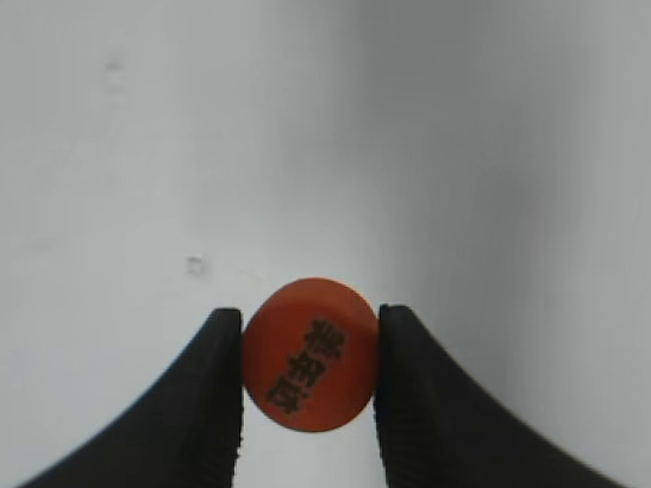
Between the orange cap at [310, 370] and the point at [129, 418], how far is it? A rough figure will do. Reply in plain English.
It's about 42 millimeters.

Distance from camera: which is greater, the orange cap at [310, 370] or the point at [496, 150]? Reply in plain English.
The point at [496, 150] lies farther out.

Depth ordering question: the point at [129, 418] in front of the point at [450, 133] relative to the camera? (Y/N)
Y

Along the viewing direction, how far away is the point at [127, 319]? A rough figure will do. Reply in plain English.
The depth is 240 millimeters.

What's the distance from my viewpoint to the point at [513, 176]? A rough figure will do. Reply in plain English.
It's 223 millimeters away.

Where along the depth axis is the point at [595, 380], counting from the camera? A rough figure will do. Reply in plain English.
About 234 millimeters from the camera.

